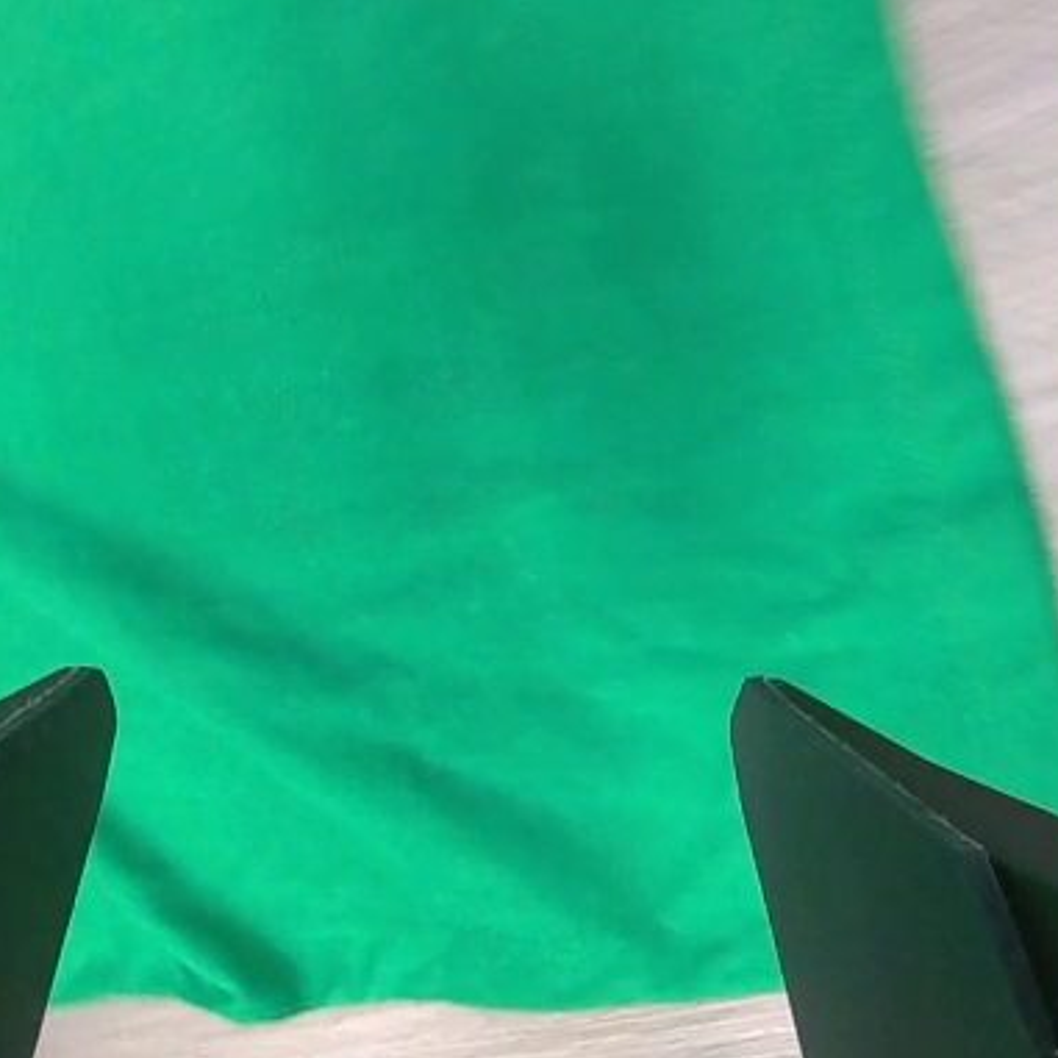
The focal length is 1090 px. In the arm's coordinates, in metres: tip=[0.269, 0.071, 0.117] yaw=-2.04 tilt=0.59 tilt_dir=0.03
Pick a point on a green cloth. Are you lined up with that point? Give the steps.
Green cloth: pixel (404, 337)
Spot straight below the gripper: (565, 499)
Offset right in the picture: about -0.037 m
Offset up in the picture: about 0.034 m
Picture right, in the arm's axes = (cos(yaw), sin(yaw)) = (cos(-2.04), sin(-2.04)) = (-0.452, -0.892)
Picture up, in the arm's axes = (-sin(yaw), cos(yaw)) = (0.892, -0.452)
Move = offset right * picture right + offset up * picture up = -0.037 * (-0.452, -0.892) + 0.034 * (0.892, -0.452) = (0.047, 0.018) m
Target = tip + move = (0.269, 0.071) + (0.047, 0.018) = (0.316, 0.089) m
Distance to move = sqrt(0.047^2 + 0.018^2) = 0.050 m
Lined up (within 0.02 m)? 0.050 >= 0.02, so no
